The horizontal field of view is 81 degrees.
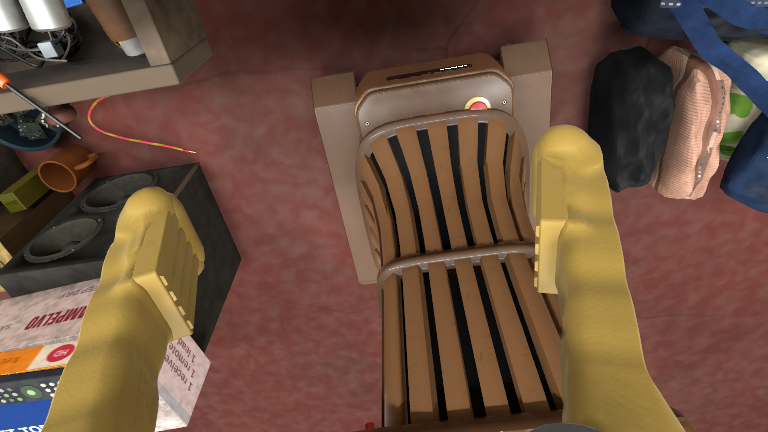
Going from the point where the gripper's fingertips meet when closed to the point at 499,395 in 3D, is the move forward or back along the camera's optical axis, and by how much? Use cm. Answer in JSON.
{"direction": "forward", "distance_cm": 31.7}

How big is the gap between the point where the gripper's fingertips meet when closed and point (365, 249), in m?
0.95

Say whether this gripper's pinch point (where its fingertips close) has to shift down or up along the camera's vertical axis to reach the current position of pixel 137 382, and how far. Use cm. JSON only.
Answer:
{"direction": "down", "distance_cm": 3.8}

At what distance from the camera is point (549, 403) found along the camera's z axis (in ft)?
1.51

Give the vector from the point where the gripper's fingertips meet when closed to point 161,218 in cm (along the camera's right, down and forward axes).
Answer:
(-5.2, 0.6, -1.4)

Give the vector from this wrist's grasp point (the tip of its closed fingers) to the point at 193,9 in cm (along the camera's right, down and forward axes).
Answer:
(-11.3, -12.5, 15.0)

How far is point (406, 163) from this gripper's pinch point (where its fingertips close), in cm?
69.0

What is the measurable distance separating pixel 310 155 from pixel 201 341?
48.7cm

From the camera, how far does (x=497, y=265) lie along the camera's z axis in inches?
24.05

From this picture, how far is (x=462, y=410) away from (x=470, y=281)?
186mm

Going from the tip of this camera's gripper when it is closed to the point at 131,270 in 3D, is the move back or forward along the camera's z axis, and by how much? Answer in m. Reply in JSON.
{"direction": "back", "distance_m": 0.031}

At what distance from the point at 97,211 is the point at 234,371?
2.663 feet

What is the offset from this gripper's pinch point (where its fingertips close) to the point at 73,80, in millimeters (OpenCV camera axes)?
(-168, -71, 119)

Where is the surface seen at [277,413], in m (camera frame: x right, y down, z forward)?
(-0.401, 0.744, 1.694)

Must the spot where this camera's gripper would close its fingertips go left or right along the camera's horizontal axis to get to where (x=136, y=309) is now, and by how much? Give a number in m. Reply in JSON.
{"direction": "left", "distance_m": 0.046}

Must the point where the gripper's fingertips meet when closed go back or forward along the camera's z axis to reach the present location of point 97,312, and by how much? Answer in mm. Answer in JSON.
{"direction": "back", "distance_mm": 40}

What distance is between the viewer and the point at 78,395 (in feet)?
0.26

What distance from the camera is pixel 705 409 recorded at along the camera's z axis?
1695 millimetres

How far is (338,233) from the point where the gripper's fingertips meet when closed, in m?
1.09

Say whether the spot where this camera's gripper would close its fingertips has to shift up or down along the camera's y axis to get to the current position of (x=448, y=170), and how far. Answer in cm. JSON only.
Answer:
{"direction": "up", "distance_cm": 7.3}
